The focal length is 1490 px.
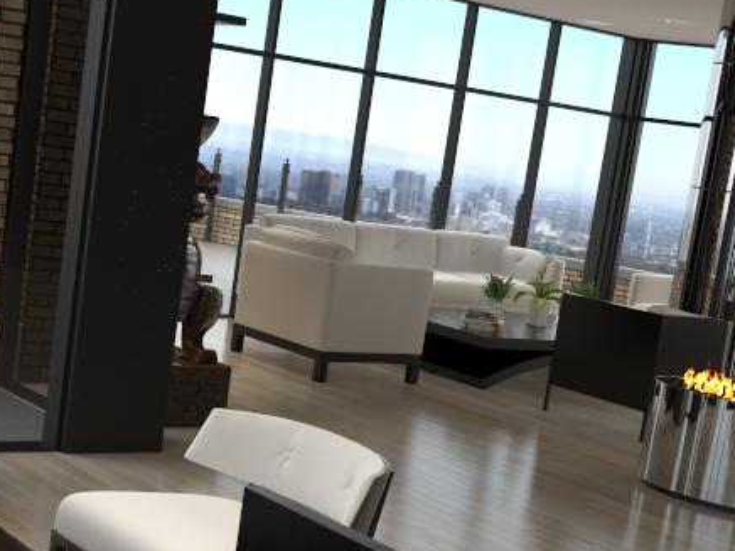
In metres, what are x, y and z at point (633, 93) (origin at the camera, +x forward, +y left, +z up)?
(13.86, -2.40, 1.64)

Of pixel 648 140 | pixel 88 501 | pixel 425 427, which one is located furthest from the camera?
pixel 648 140

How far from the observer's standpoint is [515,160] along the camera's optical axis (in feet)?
43.5

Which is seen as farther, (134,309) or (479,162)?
(479,162)

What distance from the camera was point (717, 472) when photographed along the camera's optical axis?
7.11m

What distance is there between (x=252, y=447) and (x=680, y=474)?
3.53 m

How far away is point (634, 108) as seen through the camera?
13.9 meters

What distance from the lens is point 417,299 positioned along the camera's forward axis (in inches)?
374

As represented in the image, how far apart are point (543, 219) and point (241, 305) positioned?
14.9 feet

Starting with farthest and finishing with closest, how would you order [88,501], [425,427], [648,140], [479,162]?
[648,140] > [479,162] > [425,427] > [88,501]

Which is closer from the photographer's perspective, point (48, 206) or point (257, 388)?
point (48, 206)

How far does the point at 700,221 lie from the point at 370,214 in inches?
210

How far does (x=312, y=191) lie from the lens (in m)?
11.9

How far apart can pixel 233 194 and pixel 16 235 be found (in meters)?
5.41

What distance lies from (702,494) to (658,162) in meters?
7.14

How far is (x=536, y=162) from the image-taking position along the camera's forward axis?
13335mm

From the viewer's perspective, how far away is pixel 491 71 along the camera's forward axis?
12906 millimetres

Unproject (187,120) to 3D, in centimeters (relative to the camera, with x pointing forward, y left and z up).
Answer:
(640, 77, 66)

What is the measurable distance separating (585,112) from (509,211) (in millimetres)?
1171

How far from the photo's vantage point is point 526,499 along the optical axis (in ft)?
22.1

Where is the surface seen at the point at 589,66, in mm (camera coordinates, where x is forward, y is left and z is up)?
(13610, -1966, 1850)

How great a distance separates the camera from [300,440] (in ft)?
13.8

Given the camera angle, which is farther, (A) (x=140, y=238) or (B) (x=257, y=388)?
(B) (x=257, y=388)
